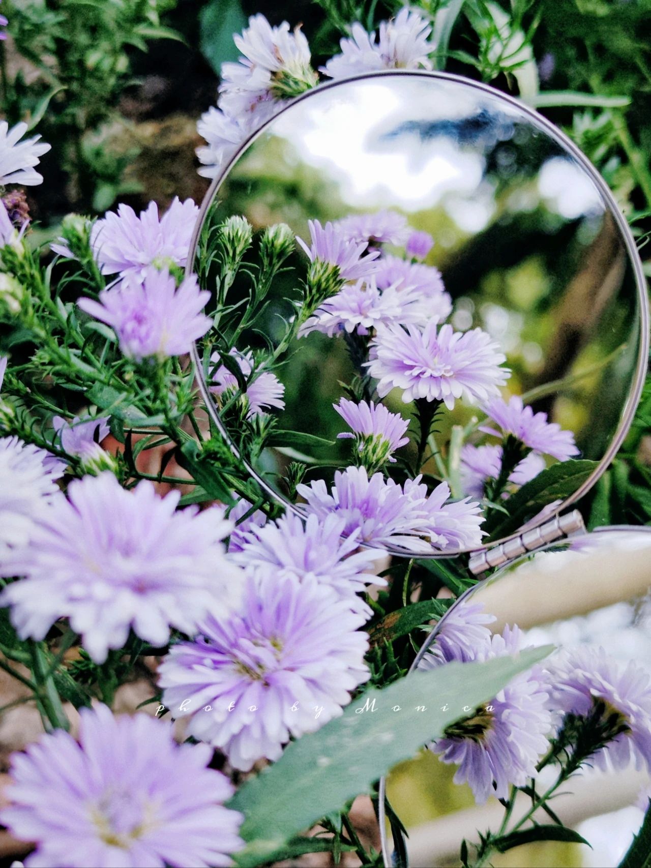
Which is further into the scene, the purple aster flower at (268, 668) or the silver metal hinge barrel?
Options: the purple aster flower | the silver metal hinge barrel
the silver metal hinge barrel
